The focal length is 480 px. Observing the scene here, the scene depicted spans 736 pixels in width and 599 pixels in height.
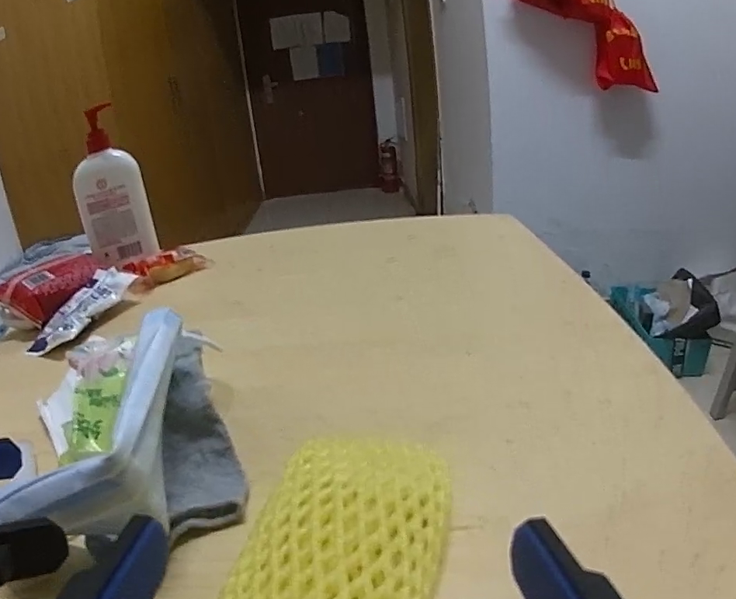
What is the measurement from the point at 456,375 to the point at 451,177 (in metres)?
2.024

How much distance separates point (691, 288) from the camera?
4.859 feet

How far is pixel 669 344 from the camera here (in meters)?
1.407

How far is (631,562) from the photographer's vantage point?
14.7 cm

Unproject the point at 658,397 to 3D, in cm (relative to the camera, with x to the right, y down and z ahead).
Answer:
(17.2, 4.9, 23.8)

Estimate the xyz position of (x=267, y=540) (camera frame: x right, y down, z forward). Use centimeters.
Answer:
(-3.4, 8.2, 14.6)

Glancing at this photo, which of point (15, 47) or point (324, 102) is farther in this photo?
point (324, 102)

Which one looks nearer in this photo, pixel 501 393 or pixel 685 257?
pixel 501 393

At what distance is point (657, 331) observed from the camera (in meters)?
1.464

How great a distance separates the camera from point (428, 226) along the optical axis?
1.761ft

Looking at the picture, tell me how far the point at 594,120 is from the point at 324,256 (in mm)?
1426

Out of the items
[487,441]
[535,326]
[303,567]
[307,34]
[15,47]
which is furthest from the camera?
[307,34]

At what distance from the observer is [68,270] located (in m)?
0.417

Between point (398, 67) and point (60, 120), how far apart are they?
254.8cm

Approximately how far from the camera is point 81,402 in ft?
0.660

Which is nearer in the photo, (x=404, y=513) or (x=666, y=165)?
(x=404, y=513)

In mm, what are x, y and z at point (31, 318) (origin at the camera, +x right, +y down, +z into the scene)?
(-318, 3, 372)

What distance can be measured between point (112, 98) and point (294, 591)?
1.817 meters

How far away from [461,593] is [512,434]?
0.307ft

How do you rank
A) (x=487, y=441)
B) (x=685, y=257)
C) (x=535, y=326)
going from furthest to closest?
1. (x=685, y=257)
2. (x=535, y=326)
3. (x=487, y=441)

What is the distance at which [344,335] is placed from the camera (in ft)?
1.060

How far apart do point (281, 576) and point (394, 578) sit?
0.036 meters

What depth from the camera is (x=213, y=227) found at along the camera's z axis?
101.80 inches
